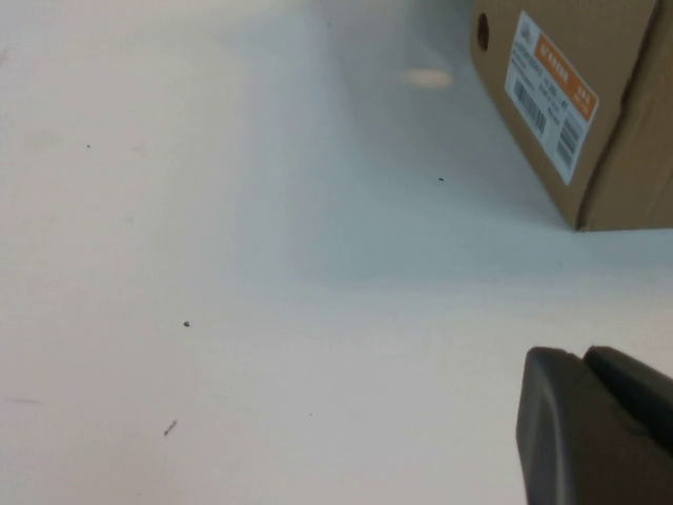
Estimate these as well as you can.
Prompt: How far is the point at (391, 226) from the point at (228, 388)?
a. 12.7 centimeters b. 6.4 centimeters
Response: a

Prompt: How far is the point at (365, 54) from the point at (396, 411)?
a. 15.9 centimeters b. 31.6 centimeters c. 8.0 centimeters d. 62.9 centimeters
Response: b

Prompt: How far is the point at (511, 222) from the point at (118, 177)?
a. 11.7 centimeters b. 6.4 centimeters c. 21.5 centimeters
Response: c

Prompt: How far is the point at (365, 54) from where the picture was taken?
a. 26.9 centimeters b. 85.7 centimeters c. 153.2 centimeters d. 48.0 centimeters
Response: d

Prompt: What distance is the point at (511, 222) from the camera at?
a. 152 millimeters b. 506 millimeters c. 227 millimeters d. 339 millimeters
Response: d

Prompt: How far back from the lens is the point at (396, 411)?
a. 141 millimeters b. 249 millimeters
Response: b

